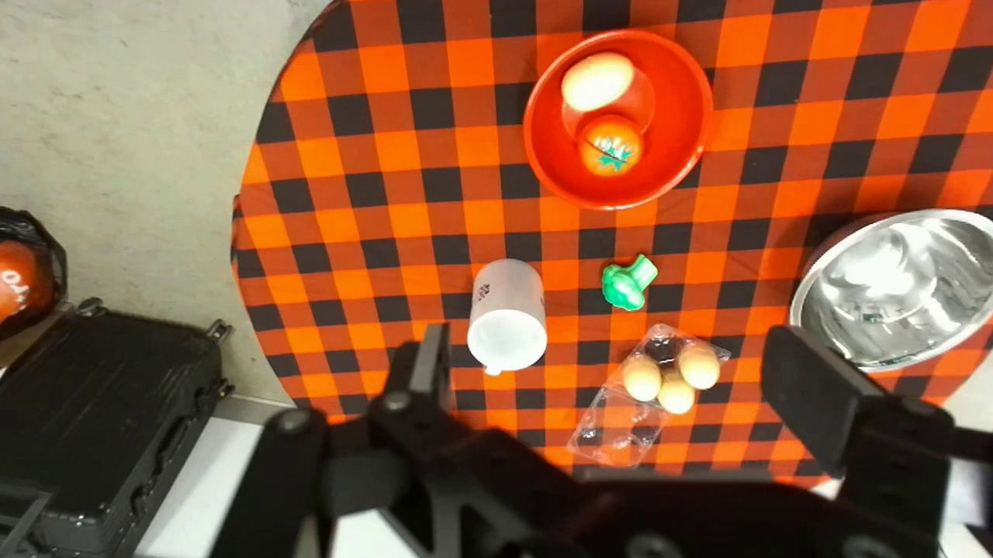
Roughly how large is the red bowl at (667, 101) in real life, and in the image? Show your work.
Actual span ≈ 16.3 cm
Opposite edges: (595, 208), (637, 30)
Span in pixels = √((637 - 595)² + (208 - 30)²) = 183 px
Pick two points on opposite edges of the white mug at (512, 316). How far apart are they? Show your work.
Actual span ≈ 7.8 cm
Opposite edges: (470, 319), (544, 314)
Span in pixels = √((544 - 470)² + (319 - 314)²) = 74 px
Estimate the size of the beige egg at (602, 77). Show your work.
Actual span ≈ 6.4 cm
Opposite edges: (563, 97), (631, 63)
Span in pixels = √((631 - 563)² + (97 - 63)²) = 76 px
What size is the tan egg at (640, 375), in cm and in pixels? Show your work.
Actual span ≈ 5.5 cm
Opposite edges: (637, 355), (645, 400)
Span in pixels = √((645 - 637)² + (400 - 355)²) = 46 px
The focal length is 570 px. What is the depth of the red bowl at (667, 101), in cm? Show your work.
Distance = focal length · actual span / span in pixels = 570 · 16.3 / 183 = 50.8 cm
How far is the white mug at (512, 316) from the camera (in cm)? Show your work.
Distance = focal length · actual span / span in pixels = 570 · 7.8 / 74 = 60.1 cm
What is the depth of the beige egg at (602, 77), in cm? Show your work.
Distance = focal length · actual span / span in pixels = 570 · 6.4 / 76 = 48.0 cm
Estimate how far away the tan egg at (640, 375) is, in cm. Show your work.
Distance = focal length · actual span / span in pixels = 570 · 5.5 / 46 = 68.2 cm
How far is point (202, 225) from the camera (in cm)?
148.4
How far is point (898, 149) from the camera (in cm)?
55.6
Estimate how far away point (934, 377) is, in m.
0.712
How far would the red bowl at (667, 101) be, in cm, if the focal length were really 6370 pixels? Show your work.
Distance = focal length · actual span / span in pixels = 6370 · 16.3 / 183 = 567.4 cm
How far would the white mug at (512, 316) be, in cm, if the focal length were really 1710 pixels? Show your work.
Distance = focal length · actual span / span in pixels = 1710 · 7.8 / 74 = 180.2 cm
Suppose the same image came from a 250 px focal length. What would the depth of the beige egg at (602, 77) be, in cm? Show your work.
Distance = focal length · actual span / span in pixels = 250 · 6.4 / 76 = 21.1 cm
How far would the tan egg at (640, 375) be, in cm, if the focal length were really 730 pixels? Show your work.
Distance = focal length · actual span / span in pixels = 730 · 5.5 / 46 = 87.3 cm
